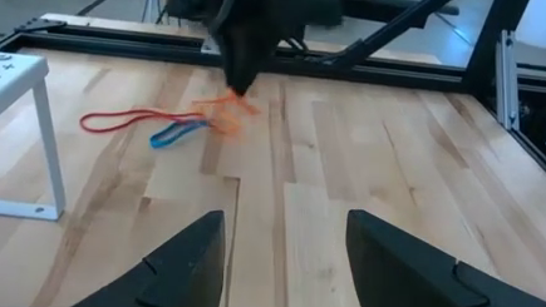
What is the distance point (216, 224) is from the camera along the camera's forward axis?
93 millimetres

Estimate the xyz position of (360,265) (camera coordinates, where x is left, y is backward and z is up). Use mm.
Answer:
(-21, -97, -26)

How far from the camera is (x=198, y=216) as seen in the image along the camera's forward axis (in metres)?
0.357

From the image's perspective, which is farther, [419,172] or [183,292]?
[419,172]

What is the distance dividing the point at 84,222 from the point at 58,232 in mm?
21

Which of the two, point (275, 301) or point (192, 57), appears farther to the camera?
point (192, 57)

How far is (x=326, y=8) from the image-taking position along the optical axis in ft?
1.101

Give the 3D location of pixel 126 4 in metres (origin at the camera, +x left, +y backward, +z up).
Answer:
(1.333, -3.604, 1.353)

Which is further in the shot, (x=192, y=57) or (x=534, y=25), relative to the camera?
(x=534, y=25)

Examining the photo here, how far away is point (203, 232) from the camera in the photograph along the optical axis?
0.290 ft

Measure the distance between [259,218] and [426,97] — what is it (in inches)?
15.82

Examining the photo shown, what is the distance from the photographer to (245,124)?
0.501 metres

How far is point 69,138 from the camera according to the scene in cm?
42.7

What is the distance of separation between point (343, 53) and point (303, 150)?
0.800ft

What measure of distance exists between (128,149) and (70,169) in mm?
62

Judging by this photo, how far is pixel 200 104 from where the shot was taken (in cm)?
53.0

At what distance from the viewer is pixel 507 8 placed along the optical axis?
0.597 meters
